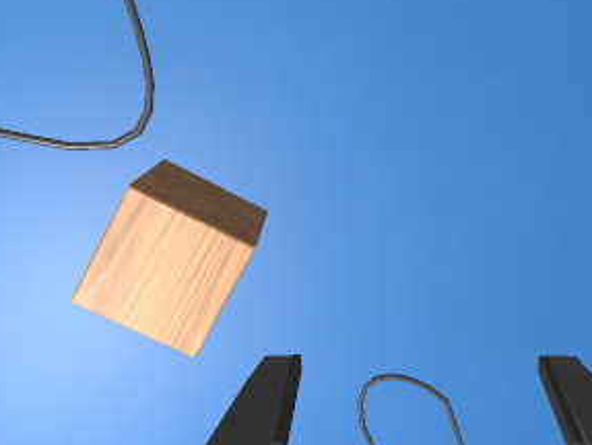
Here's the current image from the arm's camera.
When you look at this photo, can you tell me which of the two, point <100, 163> or the block located at <172, 256>, is positioned farther away from the camera that took it?
=> Point <100, 163>
How far back from the lens is point <450, 334>?
=> Approx. 33 cm
What's the range from the camera to point <302, 42>?
=> Approx. 29 cm
Measure how far the block located at <172, 256> and point <100, 163> are from each other.
=> Approx. 8 cm
Give the depth of point <19, 132> relative to the camera.
=> Approx. 30 cm
Quick check: how far is point <36, 33> from point <19, 132>?
=> Approx. 5 cm
